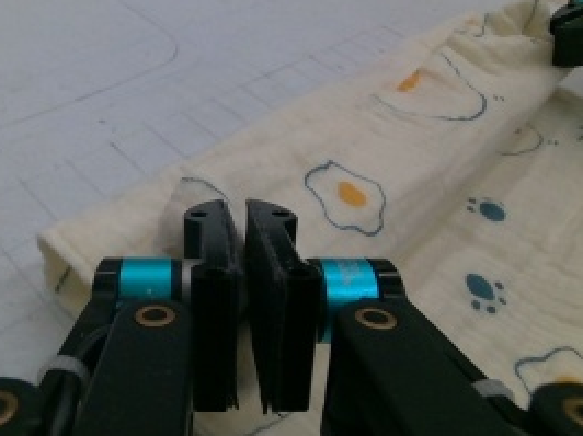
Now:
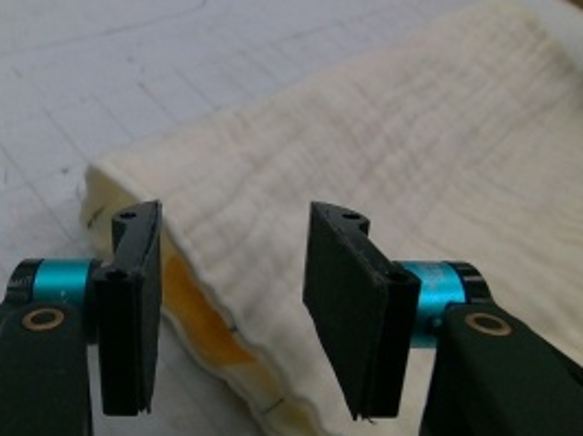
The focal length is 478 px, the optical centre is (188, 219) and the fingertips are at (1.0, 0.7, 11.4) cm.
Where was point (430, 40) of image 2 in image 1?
[404, 61]
